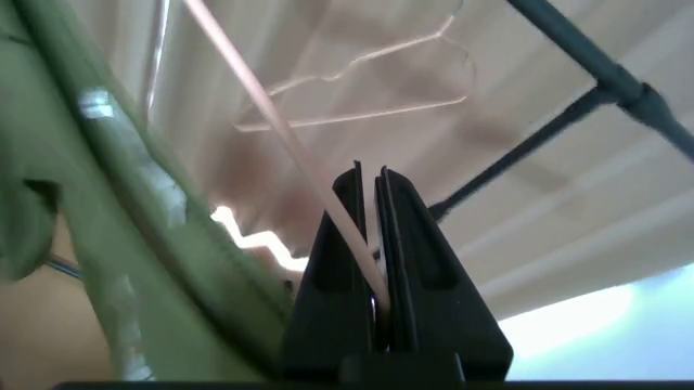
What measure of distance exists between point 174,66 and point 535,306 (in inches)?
51.53

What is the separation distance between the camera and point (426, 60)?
63.4 centimetres

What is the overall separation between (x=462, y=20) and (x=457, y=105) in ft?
0.568

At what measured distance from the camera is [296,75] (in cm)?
69.9

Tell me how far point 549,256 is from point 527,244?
7.8 cm

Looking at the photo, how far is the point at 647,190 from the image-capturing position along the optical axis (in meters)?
0.822

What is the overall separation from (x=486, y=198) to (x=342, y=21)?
58.0 centimetres

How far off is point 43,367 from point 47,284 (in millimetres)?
192

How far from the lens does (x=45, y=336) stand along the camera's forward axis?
0.824 metres

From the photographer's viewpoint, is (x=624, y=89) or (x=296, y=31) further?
(x=296, y=31)

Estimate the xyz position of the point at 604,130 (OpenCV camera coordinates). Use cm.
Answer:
(52.4, -13.5, 70.4)

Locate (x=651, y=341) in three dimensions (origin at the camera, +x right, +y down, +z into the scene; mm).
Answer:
(804, 381, 915)

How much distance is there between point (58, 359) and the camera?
0.820 metres

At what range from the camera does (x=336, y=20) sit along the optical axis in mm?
599

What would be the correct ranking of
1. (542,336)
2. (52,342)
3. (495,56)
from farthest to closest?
(542,336) > (52,342) > (495,56)

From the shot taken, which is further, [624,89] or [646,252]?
[646,252]

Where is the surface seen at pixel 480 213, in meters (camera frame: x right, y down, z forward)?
(0.375, 0.047, 0.975)

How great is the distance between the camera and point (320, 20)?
60.3 cm

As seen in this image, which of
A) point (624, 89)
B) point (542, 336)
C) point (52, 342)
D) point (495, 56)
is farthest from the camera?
point (542, 336)

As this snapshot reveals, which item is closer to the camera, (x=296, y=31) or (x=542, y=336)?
(x=296, y=31)

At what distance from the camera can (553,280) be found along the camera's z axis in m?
1.129

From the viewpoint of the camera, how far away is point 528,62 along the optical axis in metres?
0.609

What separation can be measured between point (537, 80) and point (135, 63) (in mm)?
795
